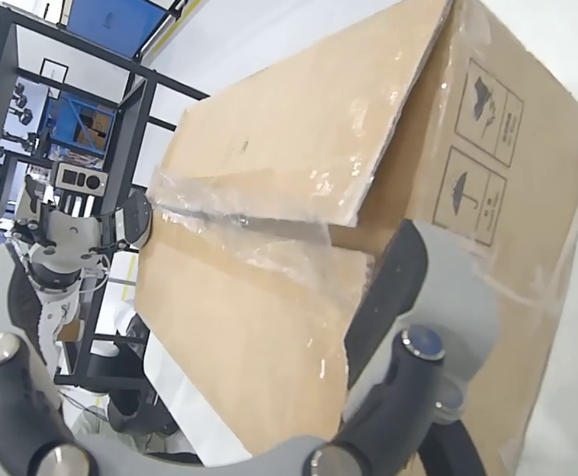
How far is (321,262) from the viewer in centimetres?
18.3

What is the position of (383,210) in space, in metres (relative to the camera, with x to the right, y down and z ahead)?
(0.039, -0.011, 0.167)

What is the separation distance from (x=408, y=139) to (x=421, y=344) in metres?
0.105

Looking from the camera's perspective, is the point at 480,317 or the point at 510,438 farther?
the point at 510,438

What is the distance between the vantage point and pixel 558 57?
272mm

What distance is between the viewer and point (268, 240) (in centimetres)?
21.9

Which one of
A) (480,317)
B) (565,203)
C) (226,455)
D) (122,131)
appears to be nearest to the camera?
(480,317)

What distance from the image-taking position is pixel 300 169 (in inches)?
7.75

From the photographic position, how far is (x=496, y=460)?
0.773 feet

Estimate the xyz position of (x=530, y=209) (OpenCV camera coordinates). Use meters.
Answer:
(0.123, -0.014, 0.210)

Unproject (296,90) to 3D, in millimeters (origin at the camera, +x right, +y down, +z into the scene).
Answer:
(4, -90, 226)

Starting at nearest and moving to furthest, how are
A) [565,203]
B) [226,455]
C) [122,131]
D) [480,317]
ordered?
[480,317] → [565,203] → [226,455] → [122,131]

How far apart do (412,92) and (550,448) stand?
0.749ft

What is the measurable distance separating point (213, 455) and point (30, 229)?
388 mm

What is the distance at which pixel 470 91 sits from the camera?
163mm

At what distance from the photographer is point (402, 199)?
0.527ft

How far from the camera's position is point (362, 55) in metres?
0.186

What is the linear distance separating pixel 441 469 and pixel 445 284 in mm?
37

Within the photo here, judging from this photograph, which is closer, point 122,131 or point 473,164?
point 473,164

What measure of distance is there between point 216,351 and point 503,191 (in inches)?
7.33

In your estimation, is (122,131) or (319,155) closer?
(319,155)

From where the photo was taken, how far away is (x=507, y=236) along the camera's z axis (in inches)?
7.87

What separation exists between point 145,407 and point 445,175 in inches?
66.13
